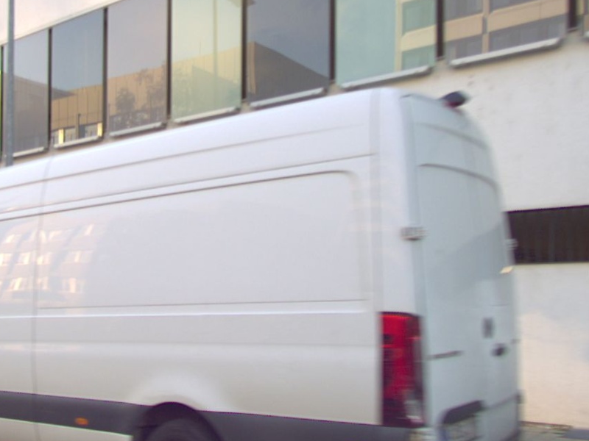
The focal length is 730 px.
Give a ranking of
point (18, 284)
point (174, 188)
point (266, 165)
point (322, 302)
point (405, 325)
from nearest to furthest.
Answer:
point (405, 325), point (322, 302), point (266, 165), point (174, 188), point (18, 284)

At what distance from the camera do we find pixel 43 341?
512 cm

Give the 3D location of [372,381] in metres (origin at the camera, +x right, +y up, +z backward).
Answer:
(0.39, -0.81, -3.85)

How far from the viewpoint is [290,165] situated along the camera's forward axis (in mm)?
4320

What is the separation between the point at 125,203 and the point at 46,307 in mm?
1003

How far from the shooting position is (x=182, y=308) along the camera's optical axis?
453cm

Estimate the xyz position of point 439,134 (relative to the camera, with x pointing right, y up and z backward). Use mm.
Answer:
(759, 439, -4273)

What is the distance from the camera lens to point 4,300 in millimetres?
5411

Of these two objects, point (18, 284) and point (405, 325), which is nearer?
point (405, 325)

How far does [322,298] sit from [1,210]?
2976mm

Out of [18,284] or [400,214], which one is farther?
[18,284]

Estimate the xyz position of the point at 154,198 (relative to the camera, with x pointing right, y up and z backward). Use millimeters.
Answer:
(-917, 151, -4799)

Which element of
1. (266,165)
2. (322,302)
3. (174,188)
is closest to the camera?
(322,302)

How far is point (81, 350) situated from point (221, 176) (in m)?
1.58

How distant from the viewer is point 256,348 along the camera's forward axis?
13.8ft

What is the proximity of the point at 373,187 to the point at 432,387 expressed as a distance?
1045 millimetres

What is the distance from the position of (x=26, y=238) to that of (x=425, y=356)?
125 inches

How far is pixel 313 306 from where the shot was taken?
4086mm

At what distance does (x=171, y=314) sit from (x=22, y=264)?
1.57m

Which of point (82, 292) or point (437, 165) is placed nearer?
point (437, 165)

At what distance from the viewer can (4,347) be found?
17.5 ft

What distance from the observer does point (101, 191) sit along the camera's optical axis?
198 inches

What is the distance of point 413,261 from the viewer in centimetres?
386
